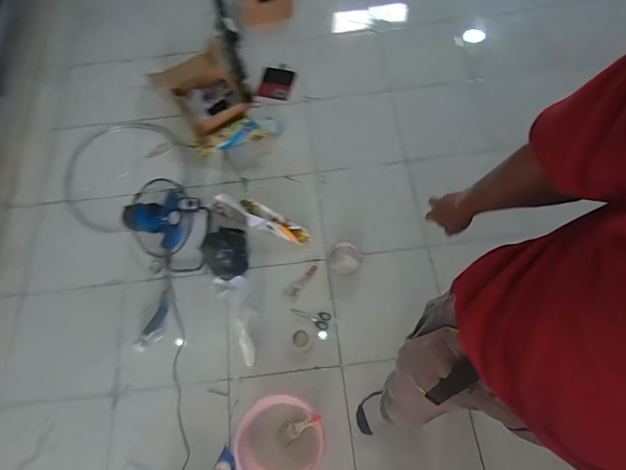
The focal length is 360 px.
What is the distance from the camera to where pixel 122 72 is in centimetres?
172.8

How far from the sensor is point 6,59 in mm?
1655

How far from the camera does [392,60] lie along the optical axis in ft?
5.944

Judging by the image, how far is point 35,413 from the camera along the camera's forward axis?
1.237 meters

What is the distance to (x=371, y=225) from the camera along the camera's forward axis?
1.635m

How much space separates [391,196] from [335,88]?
63.9 centimetres

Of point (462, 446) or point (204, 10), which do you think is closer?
point (462, 446)

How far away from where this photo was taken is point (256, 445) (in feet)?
3.759

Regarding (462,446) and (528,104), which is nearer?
(462,446)

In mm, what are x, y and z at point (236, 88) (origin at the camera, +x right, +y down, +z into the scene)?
(-366, -705, 1727)

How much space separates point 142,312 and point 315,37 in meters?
1.522

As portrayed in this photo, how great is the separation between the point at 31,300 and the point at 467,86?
209.0 centimetres

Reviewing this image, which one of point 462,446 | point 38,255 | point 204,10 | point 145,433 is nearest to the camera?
point 462,446

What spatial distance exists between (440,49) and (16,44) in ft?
6.690

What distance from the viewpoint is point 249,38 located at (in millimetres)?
1837

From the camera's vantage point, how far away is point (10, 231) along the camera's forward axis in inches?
59.23

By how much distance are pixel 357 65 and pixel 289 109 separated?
422mm

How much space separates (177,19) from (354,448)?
222.1 centimetres

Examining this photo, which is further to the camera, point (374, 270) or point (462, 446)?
point (374, 270)

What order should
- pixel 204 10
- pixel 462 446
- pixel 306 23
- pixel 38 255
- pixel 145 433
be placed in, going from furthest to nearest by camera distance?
pixel 204 10 → pixel 306 23 → pixel 38 255 → pixel 145 433 → pixel 462 446

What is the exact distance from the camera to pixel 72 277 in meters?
1.516

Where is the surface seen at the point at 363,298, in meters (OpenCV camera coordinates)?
(0.193, 0.244, 1.366)

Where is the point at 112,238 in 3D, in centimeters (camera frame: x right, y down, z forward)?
(-89.8, 1.5, 160.2)
